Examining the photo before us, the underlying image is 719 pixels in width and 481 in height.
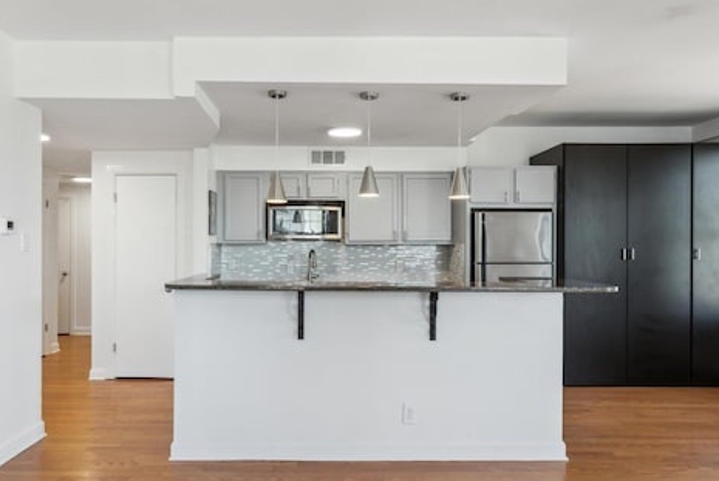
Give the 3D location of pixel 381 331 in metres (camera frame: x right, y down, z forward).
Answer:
(0.12, 0.55, 3.55)

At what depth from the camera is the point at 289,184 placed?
5.97 metres

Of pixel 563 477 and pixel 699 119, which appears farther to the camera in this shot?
pixel 699 119

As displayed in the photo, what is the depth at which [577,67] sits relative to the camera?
409 centimetres

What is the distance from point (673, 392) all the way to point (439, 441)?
2857mm

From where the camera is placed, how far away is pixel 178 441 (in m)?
3.39

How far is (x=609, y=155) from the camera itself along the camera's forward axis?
5.52 meters

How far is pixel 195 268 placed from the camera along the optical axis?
5.32 metres

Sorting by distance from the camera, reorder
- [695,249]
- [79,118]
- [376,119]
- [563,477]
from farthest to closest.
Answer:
[695,249], [376,119], [79,118], [563,477]

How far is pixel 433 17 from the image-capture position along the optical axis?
124 inches

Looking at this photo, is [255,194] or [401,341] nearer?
[401,341]

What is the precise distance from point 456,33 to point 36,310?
3092 millimetres

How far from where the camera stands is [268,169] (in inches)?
234

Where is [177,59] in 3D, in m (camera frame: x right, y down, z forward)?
(-1.04, -1.03, 3.33)

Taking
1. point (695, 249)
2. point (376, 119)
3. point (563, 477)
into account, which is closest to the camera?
point (563, 477)

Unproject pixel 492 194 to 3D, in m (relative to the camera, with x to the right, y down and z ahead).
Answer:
(1.22, -0.43, 5.59)

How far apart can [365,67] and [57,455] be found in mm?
2910

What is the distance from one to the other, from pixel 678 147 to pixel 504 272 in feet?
6.17

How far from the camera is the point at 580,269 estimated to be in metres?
5.51

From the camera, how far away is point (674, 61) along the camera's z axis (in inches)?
158

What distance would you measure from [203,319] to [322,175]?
2822mm

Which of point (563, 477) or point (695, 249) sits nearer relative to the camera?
point (563, 477)

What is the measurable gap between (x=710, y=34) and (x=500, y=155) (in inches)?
105
